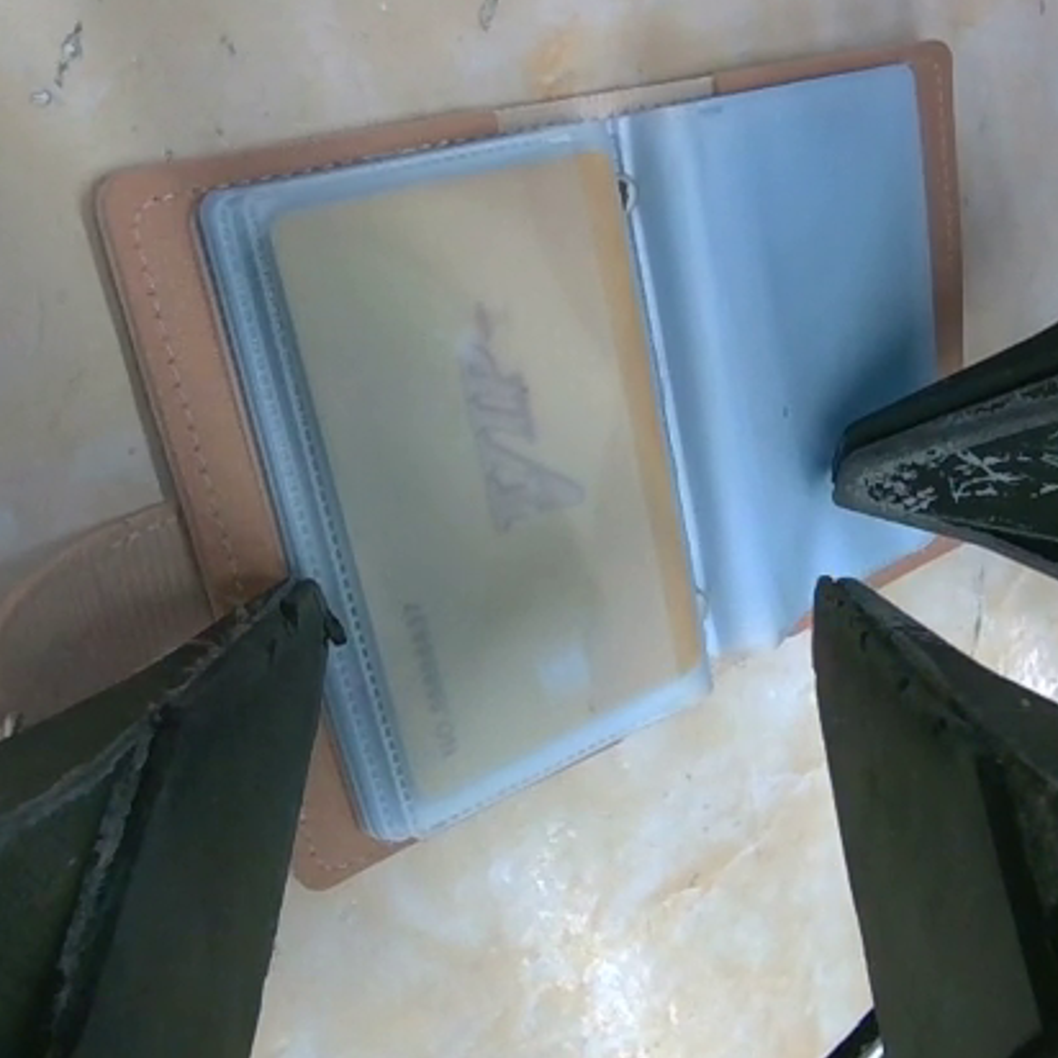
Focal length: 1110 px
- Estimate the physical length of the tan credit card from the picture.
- 88 millimetres
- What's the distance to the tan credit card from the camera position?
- 162 millimetres
